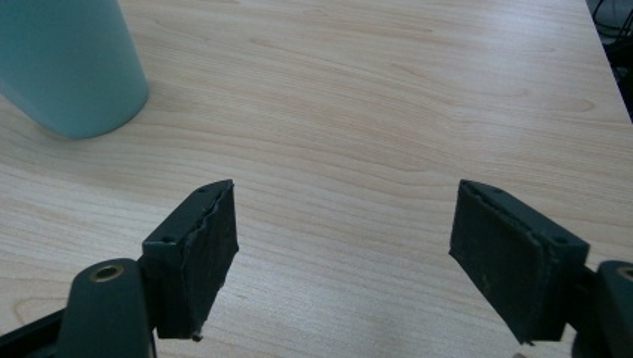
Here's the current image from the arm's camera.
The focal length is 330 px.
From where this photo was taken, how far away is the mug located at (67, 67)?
Roughly 16.4 centimetres.
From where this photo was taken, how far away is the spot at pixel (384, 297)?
Roughly 14.4 centimetres.
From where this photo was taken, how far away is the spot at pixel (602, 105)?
Roughly 21.8 centimetres.
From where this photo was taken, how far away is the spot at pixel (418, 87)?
Roughly 22.6 centimetres.
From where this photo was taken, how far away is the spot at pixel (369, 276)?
Roughly 15.0 centimetres.
